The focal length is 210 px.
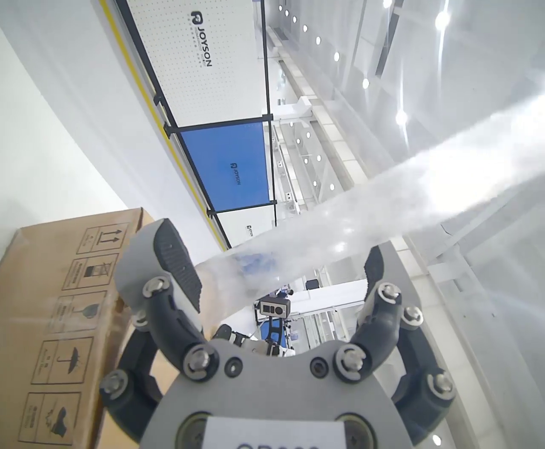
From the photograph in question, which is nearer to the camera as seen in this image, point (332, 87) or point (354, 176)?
point (354, 176)

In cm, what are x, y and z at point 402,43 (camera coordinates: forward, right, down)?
(433.8, 287.6, -421.0)

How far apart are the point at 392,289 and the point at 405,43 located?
6.547 meters

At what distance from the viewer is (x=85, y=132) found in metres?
1.084

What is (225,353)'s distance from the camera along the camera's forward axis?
0.062 metres

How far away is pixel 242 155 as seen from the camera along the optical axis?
8.522 feet

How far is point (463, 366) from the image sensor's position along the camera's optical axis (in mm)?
4235

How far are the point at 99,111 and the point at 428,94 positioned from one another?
5.685 meters

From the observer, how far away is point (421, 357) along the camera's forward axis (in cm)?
6.7

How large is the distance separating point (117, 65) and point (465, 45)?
5164 millimetres

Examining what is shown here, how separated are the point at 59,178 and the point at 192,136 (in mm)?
2292

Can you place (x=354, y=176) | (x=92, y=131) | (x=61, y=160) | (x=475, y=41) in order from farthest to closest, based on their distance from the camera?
(x=354, y=176) → (x=475, y=41) → (x=92, y=131) → (x=61, y=160)

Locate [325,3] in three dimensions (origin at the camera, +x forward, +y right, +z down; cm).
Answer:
(612.3, 156.4, -726.5)

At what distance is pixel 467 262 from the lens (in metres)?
4.239

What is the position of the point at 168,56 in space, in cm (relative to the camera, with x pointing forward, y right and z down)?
(166.6, -94.8, -145.7)

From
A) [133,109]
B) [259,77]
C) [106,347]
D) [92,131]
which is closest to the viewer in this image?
[106,347]

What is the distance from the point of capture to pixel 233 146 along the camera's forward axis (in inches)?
96.98

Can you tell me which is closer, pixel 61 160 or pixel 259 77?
pixel 61 160

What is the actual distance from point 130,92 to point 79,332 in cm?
206.6

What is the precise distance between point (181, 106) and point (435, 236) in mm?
6142

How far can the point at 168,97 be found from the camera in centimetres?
192.1

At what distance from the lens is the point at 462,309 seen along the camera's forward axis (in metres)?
4.490

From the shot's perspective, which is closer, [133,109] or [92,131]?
[92,131]
